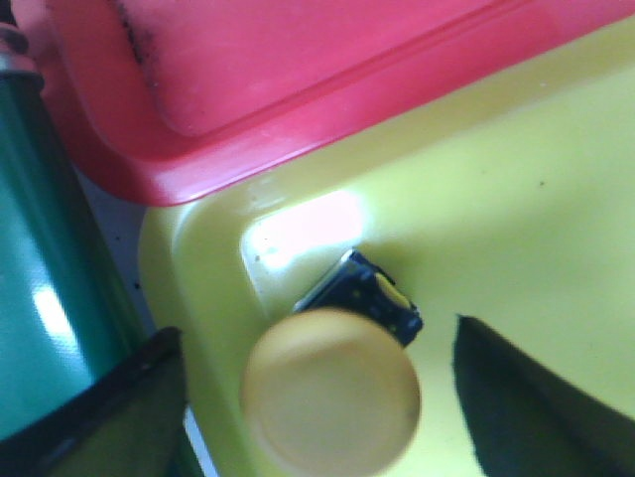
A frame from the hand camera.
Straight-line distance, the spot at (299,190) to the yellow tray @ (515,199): 7.4 centimeters.
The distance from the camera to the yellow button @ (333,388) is 10.0 centimeters.
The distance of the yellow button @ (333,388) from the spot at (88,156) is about 10.2 centimeters.
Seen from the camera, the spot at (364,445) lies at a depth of 9.8 centimeters.
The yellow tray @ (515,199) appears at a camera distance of 16.4 centimeters.
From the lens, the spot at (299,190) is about 17.4 centimeters away.
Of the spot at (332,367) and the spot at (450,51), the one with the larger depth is the spot at (450,51).
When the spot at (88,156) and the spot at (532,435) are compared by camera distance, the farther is the spot at (88,156).
